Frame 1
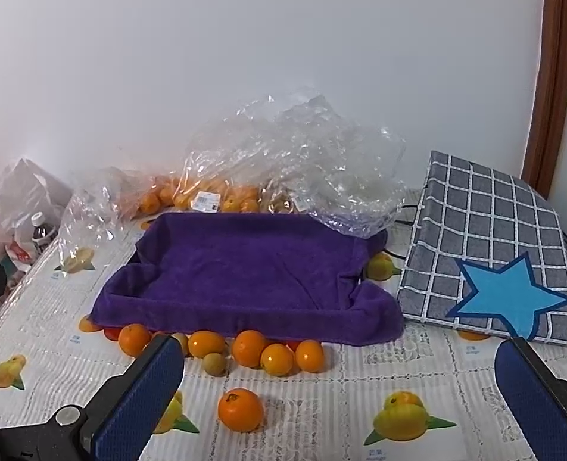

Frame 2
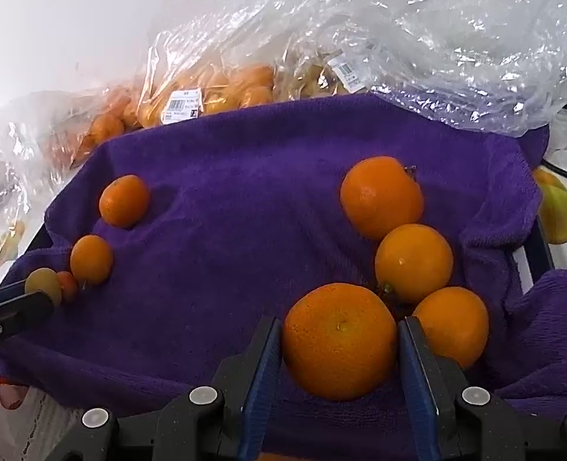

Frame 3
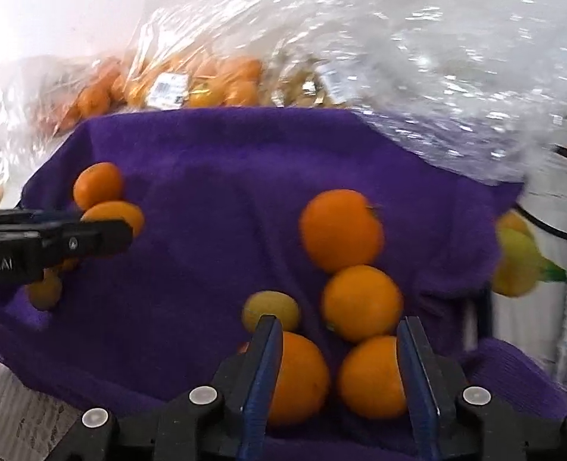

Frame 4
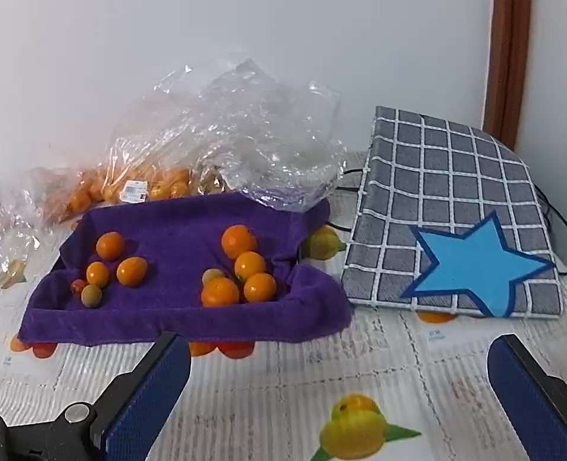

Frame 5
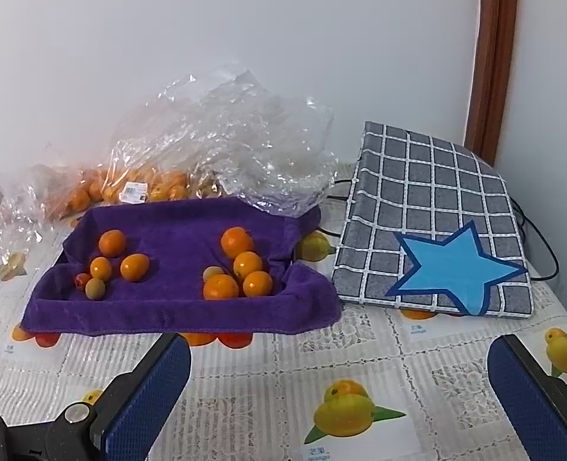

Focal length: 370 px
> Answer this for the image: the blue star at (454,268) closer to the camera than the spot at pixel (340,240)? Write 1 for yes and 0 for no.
1
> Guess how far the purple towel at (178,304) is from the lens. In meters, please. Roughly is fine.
0.37
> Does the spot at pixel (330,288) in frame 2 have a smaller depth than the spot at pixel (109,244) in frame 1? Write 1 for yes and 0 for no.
1
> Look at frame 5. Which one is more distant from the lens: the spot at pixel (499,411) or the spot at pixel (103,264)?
spot at pixel (103,264)
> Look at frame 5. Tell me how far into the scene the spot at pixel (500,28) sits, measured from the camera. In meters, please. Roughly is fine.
0.50
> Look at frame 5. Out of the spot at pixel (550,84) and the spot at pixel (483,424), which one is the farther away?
spot at pixel (550,84)
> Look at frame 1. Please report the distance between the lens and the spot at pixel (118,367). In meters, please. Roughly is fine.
0.38
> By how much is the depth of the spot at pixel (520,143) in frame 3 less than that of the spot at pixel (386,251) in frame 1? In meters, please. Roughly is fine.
0.36
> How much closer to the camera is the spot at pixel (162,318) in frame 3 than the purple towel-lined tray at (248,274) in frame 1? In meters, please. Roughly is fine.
0.31
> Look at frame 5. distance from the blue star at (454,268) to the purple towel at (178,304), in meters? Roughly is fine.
0.31
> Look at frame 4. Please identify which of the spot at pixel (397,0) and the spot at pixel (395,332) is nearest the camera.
spot at pixel (395,332)
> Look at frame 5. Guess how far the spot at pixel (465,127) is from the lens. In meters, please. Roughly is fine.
0.67
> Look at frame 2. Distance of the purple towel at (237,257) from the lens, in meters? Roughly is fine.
0.21
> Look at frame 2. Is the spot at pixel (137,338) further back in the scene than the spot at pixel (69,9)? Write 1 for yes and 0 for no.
0
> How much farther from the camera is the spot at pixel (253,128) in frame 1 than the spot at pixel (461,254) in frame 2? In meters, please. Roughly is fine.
0.49
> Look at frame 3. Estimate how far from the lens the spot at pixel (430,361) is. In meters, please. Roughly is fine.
0.08
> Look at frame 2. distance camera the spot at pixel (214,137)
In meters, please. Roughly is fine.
0.28
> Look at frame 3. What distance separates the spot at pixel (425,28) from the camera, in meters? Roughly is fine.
0.22
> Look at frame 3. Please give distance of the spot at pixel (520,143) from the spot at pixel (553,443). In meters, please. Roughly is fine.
0.18
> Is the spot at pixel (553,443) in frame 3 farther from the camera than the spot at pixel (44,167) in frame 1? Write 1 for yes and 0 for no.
0
